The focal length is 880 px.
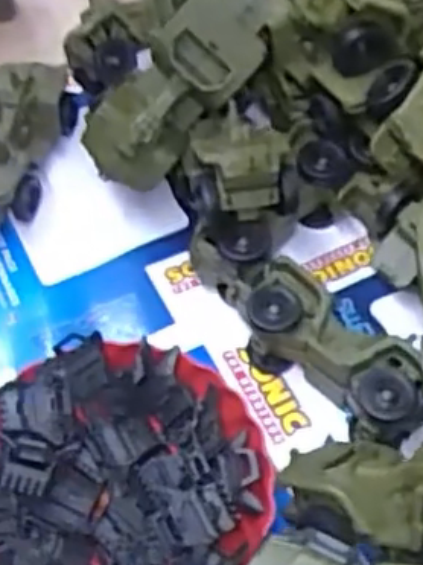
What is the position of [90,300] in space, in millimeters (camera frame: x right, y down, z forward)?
(-111, 17, 809)

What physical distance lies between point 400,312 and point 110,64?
370 mm

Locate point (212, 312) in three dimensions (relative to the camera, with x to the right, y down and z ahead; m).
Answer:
(0.001, 0.028, 0.795)

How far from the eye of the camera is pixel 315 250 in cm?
84.0

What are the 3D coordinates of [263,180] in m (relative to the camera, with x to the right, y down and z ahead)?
(0.042, -0.081, 0.713)

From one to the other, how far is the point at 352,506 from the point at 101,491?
204 millimetres

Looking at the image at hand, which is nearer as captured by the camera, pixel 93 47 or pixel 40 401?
pixel 40 401

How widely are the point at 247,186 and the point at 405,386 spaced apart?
200mm

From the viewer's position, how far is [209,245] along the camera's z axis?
755 mm

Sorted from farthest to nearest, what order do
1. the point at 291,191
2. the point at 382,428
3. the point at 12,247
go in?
1. the point at 12,247
2. the point at 291,191
3. the point at 382,428

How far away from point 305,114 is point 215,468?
13.69 inches

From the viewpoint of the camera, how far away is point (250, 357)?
75.1 centimetres

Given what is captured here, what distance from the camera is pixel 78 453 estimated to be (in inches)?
27.26

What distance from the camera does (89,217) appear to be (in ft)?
2.968

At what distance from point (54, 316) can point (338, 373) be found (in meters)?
0.263

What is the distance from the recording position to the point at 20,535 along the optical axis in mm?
648

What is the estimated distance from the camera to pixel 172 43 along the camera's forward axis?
2.431 feet

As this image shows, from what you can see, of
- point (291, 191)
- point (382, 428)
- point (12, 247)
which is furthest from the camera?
point (12, 247)

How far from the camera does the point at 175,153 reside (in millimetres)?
786

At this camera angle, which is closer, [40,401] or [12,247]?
[40,401]

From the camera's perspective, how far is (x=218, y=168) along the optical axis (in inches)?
27.98

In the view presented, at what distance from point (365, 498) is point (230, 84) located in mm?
348
